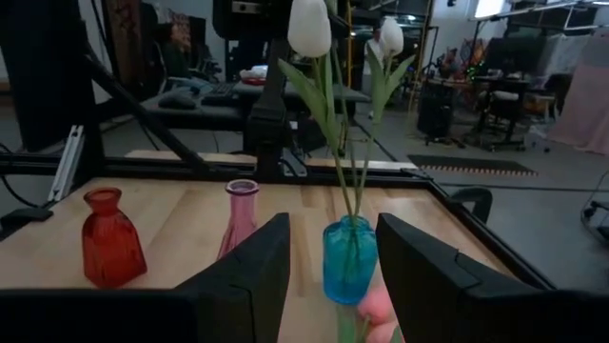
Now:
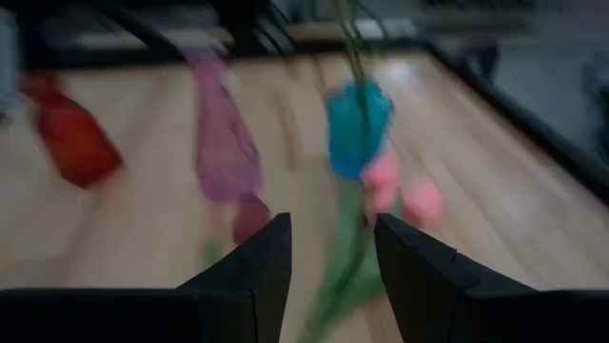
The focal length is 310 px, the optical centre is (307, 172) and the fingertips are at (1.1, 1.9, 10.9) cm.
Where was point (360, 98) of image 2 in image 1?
[352, 232]
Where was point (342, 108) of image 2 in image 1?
[336, 238]
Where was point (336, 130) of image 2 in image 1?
[329, 258]
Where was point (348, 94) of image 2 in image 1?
[343, 227]
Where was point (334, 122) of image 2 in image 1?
[328, 250]
